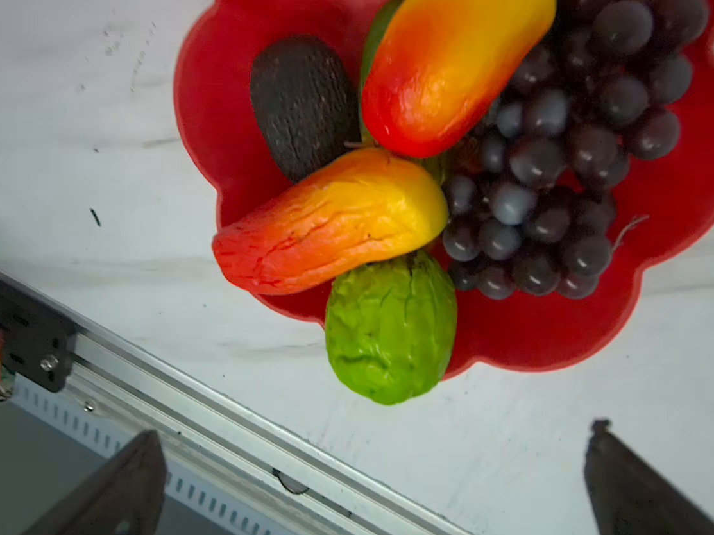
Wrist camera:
1. Swinging the camera left or right: which one points it more at the fruits?
right
2. Scanning sideways across the image, starting from which edge, right or left, would the fruits turn up sooner?
right
